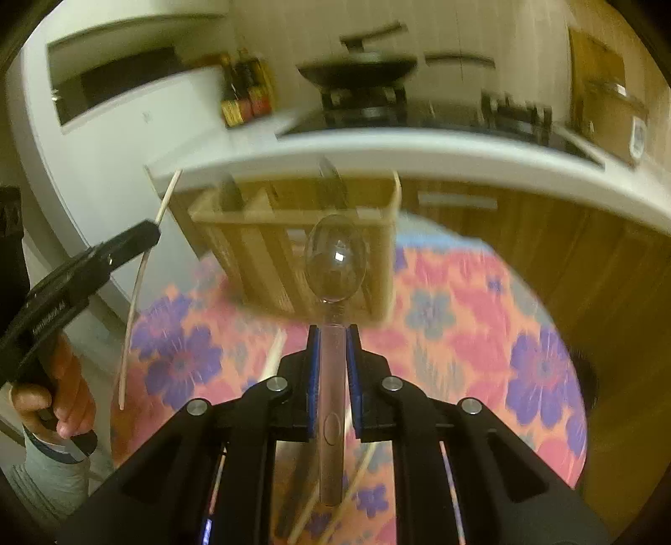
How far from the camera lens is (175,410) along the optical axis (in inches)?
8.92

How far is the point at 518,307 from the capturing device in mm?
252

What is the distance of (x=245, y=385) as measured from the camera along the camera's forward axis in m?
0.245

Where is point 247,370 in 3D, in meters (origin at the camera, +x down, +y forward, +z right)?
(0.107, 0.257, -0.095)

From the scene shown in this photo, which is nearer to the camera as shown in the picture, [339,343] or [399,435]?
[399,435]

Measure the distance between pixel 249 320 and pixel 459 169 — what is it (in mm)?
375

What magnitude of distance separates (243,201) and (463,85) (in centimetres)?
87.7

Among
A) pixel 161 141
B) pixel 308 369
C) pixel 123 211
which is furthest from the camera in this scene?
pixel 161 141

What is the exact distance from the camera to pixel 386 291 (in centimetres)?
22.9

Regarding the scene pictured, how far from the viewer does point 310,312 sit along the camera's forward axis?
275mm

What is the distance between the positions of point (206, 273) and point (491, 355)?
40.6 centimetres

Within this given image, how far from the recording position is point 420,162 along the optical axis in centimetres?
35.7

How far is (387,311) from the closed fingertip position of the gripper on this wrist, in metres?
0.141

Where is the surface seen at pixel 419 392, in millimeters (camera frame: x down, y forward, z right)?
(39, 74, 28)

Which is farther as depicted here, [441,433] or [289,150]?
[289,150]

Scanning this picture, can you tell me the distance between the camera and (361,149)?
370 millimetres

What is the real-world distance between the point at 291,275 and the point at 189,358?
0.595ft

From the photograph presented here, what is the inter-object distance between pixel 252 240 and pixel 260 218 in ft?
0.096

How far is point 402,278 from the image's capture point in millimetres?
313

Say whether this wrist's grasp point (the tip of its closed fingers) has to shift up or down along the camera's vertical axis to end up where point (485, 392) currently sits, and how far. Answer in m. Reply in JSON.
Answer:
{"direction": "down", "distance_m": 0.079}

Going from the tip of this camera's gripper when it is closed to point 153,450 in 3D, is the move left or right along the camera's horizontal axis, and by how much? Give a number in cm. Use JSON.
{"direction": "left", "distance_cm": 5.1}

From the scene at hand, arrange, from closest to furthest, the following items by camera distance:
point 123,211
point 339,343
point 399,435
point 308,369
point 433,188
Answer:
point 399,435
point 308,369
point 339,343
point 433,188
point 123,211

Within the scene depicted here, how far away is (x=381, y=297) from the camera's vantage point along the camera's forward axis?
0.235 meters

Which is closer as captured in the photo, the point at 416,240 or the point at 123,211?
the point at 416,240

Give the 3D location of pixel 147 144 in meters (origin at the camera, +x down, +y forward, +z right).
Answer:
(-0.335, 0.477, -0.486)

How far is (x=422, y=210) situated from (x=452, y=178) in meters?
0.087

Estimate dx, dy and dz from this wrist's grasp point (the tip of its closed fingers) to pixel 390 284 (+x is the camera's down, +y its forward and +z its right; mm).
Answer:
(-26, 101, 49)
